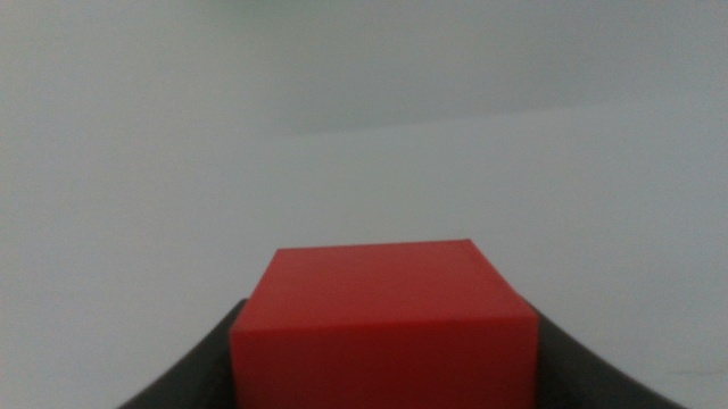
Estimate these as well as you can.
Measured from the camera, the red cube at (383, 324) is 9.5 centimeters away.
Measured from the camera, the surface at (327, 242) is 23.0 centimeters away.
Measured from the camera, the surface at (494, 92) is 23.1 centimeters away.
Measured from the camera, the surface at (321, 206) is 23.0 centimeters away.
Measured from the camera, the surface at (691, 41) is 24.0 centimeters away.
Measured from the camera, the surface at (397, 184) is 23.1 centimeters away.
